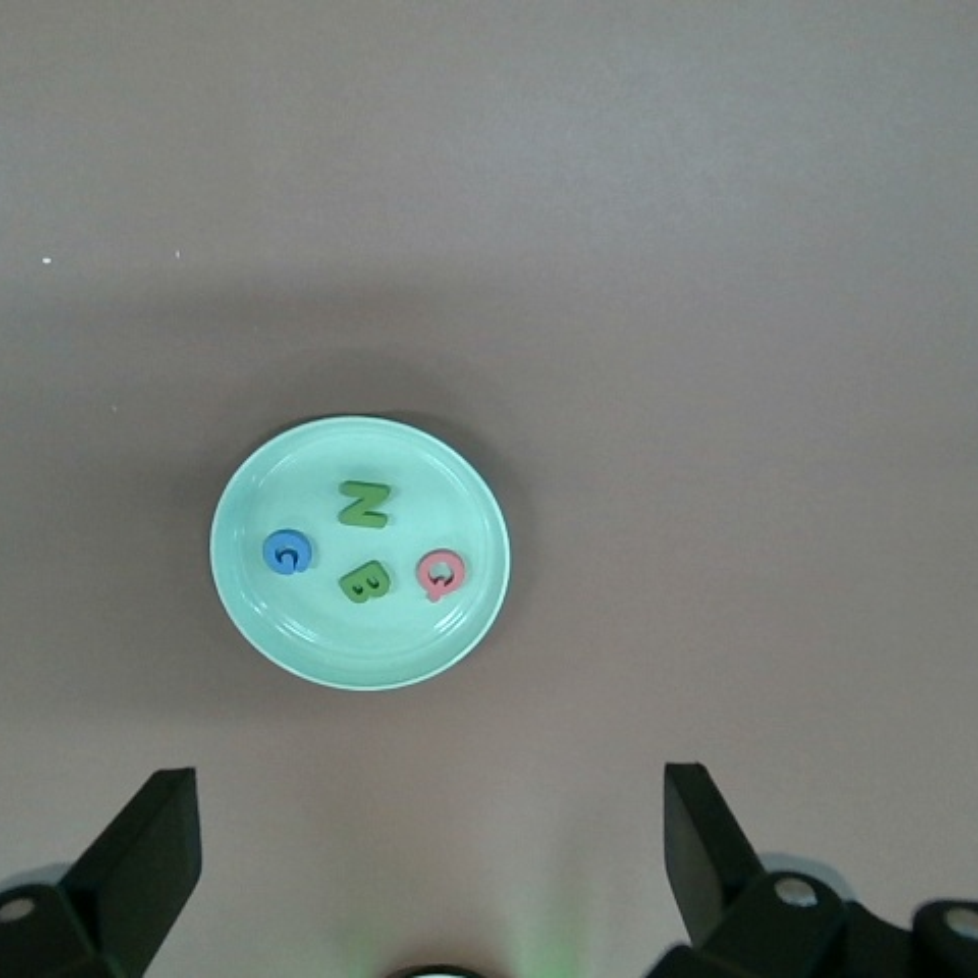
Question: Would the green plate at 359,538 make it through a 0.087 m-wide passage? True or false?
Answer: false

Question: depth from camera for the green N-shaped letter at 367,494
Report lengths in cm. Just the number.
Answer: 52.9

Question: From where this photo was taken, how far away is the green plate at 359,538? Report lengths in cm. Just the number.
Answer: 54.4

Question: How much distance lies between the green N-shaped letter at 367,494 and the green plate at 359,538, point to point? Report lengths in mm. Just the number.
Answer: 35

